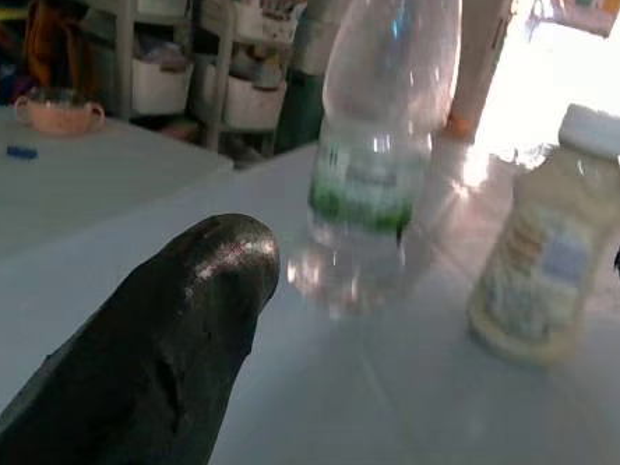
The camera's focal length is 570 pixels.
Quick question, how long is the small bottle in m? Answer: 0.125 m.
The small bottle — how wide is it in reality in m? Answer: 0.049 m.
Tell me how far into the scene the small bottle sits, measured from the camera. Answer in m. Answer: 0.266 m.
